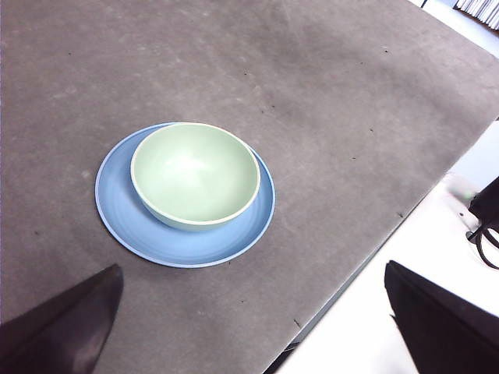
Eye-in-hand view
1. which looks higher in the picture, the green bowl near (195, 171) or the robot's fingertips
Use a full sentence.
The green bowl near (195, 171) is higher in the picture.
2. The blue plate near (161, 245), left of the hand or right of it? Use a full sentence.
Horizontally, the blue plate is offset from the gripper to the left.
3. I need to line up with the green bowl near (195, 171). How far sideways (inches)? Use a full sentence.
The left-right offset of the green bowl with respect to the end effector is 3.0 in to the left.
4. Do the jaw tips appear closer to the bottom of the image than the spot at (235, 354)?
No.
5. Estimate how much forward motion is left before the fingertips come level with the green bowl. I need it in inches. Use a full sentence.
Looking down the gripper's axis, the fingertips are behind the green bowl by 12.3 in.
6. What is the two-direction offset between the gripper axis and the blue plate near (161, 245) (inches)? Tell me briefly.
Move 4.0 in to the left and 4.7 in down.
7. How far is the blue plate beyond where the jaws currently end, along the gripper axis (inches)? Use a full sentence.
In the pointing direction, the distance still to close between the jaws and the blue plate is 9.0 in.
